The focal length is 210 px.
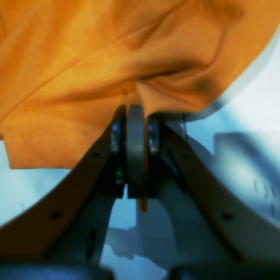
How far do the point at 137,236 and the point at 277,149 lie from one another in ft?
0.31

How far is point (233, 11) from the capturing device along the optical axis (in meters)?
0.09

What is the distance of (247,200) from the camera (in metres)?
0.10

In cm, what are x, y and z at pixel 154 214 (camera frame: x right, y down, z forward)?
(0.9, 4.4, 12.7)

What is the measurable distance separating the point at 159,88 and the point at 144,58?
0.054ft

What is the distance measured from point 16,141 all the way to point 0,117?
0.094 ft

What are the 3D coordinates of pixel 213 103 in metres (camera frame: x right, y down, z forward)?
(0.034, -0.017, 0.097)

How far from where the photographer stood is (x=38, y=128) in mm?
135

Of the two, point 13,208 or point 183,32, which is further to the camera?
point 13,208

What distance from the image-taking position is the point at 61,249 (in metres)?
0.05

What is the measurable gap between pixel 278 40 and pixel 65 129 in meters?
0.12

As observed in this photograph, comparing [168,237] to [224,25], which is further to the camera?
[168,237]

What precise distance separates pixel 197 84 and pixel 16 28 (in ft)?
0.37

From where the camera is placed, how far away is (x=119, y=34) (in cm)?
10.9

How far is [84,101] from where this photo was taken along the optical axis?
12.8 cm

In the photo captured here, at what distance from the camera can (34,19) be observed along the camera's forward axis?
4.81 inches

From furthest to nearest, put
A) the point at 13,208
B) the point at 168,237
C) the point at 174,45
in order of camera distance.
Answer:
1. the point at 13,208
2. the point at 168,237
3. the point at 174,45

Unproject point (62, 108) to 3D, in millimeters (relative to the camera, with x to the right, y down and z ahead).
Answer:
(-48, -19, 131)

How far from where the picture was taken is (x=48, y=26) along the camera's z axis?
12.1 cm

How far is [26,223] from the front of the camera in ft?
0.18

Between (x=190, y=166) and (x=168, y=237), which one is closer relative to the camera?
(x=190, y=166)

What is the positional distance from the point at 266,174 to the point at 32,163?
5.45 inches

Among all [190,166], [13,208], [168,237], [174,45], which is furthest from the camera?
[13,208]
